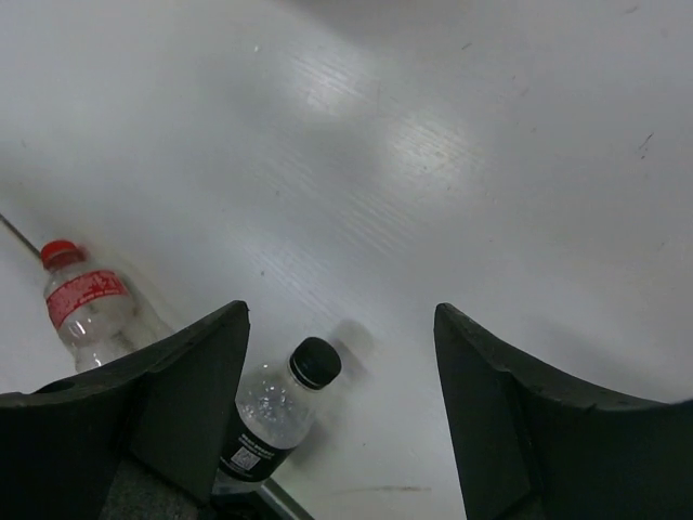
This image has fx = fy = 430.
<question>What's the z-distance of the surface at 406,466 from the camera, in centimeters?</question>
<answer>approximately 29.3 centimeters</answer>
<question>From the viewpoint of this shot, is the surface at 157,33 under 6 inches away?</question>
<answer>no</answer>
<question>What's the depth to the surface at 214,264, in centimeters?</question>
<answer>approximately 34.4 centimeters</answer>
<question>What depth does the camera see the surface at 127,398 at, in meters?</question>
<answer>approximately 0.073 meters</answer>
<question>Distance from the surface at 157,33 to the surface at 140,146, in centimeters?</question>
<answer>approximately 9.4 centimeters</answer>
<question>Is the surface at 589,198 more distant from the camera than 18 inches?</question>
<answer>no</answer>
